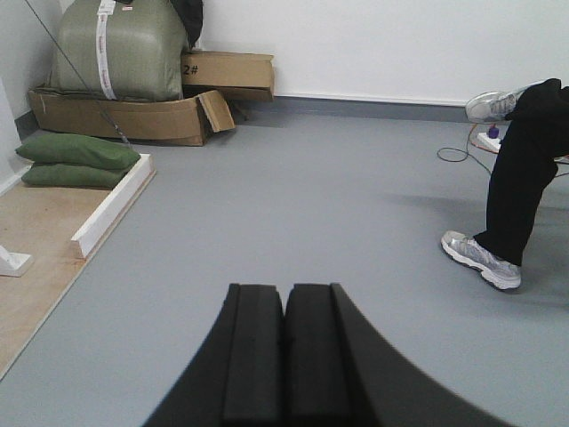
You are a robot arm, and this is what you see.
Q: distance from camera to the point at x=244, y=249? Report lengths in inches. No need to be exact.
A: roughly 63 inches
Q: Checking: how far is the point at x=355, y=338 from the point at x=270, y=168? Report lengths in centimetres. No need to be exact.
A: roughly 206 centimetres
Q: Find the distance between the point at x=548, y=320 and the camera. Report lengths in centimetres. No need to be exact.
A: roughly 135 centimetres
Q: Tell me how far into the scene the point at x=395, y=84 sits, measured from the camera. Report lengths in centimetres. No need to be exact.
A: roughly 262 centimetres
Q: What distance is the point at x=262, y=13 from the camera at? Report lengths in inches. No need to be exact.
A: roughly 98 inches
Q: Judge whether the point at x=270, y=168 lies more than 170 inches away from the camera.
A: no
